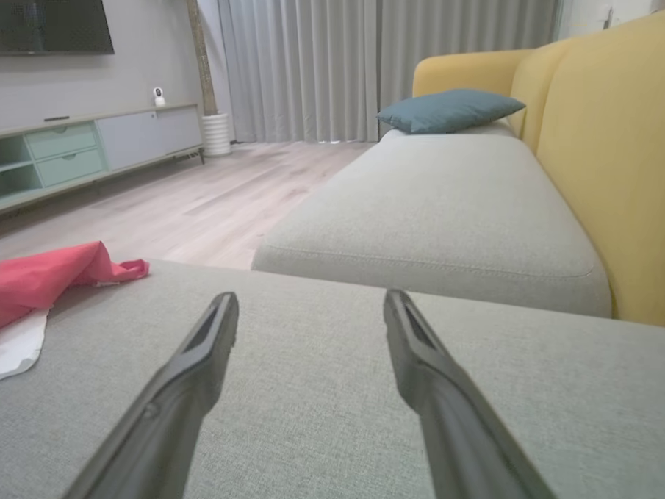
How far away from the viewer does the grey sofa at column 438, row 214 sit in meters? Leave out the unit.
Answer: 0.6
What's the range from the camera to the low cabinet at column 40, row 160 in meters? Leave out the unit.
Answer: 1.9
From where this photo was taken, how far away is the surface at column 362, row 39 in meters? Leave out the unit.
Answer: 3.4
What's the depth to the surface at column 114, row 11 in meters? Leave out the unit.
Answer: 2.6
